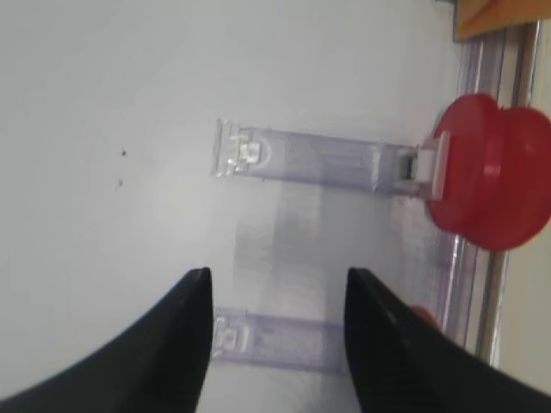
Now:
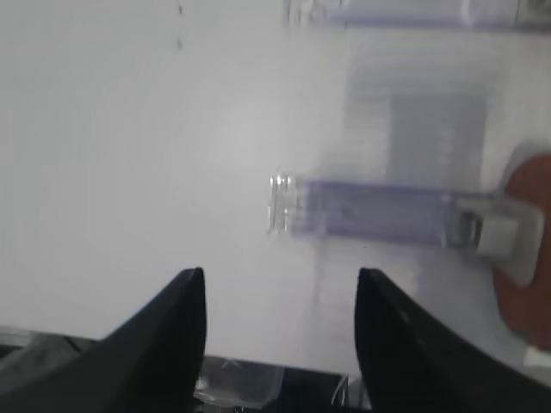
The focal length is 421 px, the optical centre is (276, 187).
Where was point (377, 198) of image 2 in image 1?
[286, 325]
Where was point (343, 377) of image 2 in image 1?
out of view
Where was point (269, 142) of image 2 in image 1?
hidden
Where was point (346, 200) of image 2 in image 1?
[261, 326]
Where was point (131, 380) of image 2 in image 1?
on the gripper
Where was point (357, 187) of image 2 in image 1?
[270, 315]
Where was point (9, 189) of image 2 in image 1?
out of view
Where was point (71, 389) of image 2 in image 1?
on the gripper
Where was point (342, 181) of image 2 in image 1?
[258, 310]
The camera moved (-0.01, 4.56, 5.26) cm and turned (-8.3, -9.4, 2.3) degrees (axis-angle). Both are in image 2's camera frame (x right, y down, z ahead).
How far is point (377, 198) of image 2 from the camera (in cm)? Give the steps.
Same point in image 1: (286, 325)
Lens distortion: small
Corrected for the turn = (286, 325) rotated by (8.3, 9.4, -2.3) degrees = (359, 260)
Shift in y = 260 − 198 = 62 px
Pixels from centre = 260 − 187 = 73 px
Depth = (focal length × move down − pixels from centre × move ahead) / shift = (421 × 4.56 − 73 × 5.26) / 62 = (1919.76 − 383.98) / 62 = 1535.78 / 62 = 24.8 cm
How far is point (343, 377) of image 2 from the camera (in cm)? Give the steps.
Same point in image 1: out of view, so can't triangulate
Estimated depth ≈ 26.5 cm
